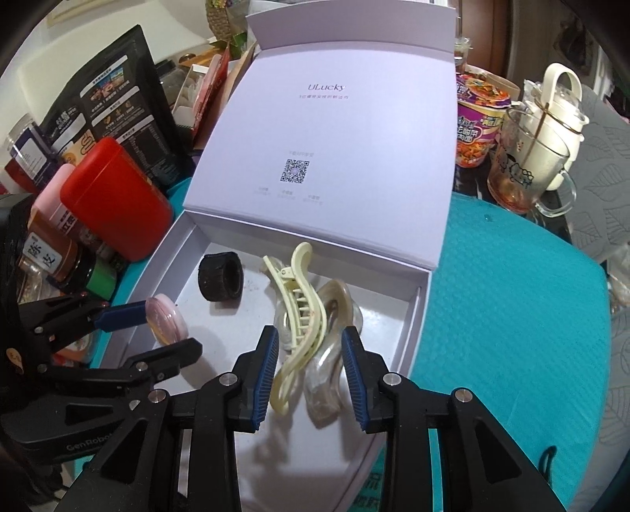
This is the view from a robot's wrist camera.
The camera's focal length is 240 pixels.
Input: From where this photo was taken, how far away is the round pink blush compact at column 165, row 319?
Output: 13.1 cm
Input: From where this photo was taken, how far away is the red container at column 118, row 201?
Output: 20.2 cm
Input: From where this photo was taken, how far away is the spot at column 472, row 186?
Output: 24.3 cm
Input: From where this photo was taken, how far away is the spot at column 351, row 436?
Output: 14.4 cm
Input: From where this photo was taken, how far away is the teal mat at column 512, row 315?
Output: 15.4 cm
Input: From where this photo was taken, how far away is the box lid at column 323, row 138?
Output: 16.4 cm
